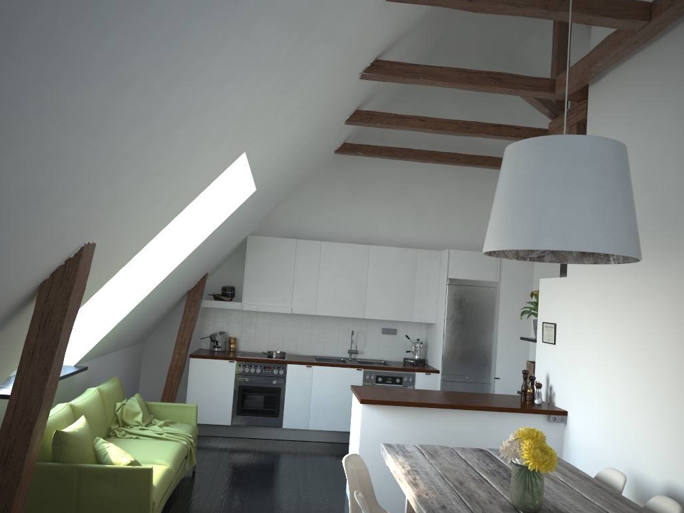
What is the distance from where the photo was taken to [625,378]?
159 inches

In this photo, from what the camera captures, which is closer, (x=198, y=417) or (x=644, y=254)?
(x=644, y=254)

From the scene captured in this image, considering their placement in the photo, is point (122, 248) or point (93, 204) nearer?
point (93, 204)

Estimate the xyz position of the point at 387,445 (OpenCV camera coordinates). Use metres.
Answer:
(0.29, 1.19, 3.78)

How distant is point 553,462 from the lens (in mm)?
2649

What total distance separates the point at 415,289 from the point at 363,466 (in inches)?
161

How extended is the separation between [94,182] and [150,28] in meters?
0.79

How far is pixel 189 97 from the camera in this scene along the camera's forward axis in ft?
7.94

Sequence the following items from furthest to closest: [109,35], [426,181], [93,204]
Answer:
[426,181]
[93,204]
[109,35]

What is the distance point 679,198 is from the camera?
3612 mm

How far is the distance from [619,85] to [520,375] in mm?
3855

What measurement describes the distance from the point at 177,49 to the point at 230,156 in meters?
1.67

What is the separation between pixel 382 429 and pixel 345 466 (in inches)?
58.2

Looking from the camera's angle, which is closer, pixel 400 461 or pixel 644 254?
pixel 400 461

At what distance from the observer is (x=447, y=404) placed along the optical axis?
4.71 m

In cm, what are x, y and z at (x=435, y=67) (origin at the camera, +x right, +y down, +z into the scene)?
(76, -153, 484)

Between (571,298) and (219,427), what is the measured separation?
13.6 feet

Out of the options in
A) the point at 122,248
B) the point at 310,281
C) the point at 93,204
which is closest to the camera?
the point at 93,204

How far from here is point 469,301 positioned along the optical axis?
7124 mm

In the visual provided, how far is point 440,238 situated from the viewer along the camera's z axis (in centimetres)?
794

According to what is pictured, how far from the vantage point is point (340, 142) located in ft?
23.7

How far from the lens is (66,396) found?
16.2 ft

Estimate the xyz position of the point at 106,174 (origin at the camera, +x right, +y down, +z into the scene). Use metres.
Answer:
(-0.93, -0.33, 2.37)
